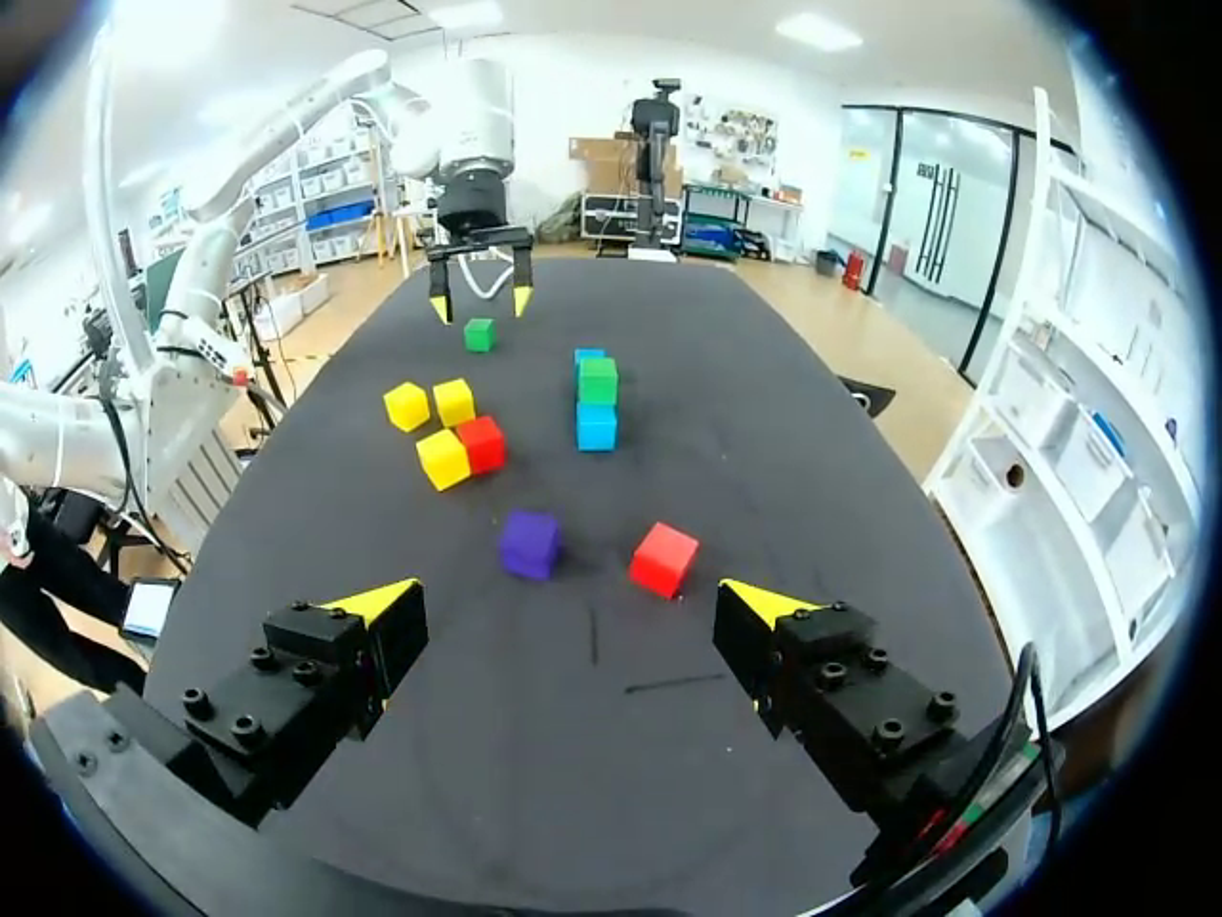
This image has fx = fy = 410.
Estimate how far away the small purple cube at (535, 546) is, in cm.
24.3
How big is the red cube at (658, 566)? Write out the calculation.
True size: about 3.7 cm
Opposite edges: (648, 587), (676, 532)
Size in pixels = sqrt((676 - 648)^2 + (587 - 532)^2) = 62 px
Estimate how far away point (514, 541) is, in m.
0.229
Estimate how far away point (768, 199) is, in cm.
345.7
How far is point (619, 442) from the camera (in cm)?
34.0
